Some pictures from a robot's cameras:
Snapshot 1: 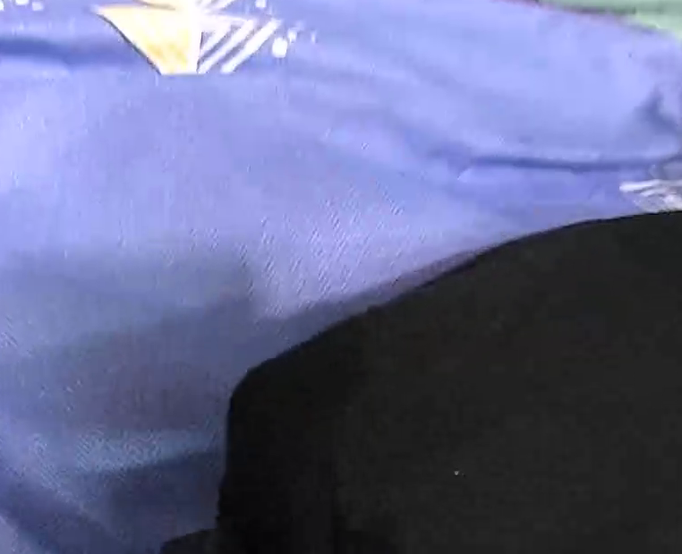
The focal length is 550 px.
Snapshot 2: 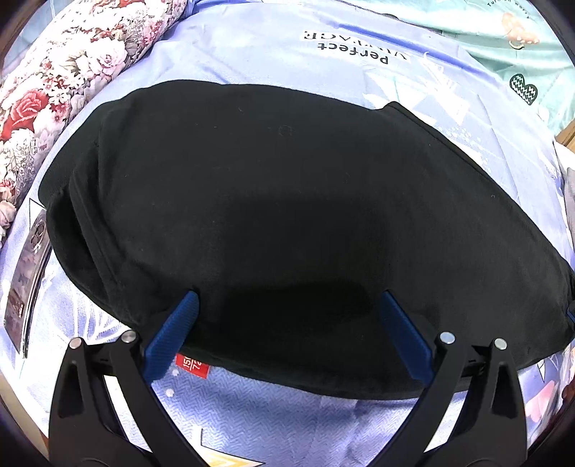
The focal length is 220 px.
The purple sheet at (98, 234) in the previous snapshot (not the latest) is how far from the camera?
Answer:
roughly 0.183 metres
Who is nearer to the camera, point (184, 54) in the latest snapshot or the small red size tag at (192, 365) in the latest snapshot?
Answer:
the small red size tag at (192, 365) in the latest snapshot
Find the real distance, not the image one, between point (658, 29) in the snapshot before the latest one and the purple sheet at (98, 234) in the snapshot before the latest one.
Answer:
roughly 0.486 metres
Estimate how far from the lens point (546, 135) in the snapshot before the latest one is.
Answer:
roughly 0.292 metres
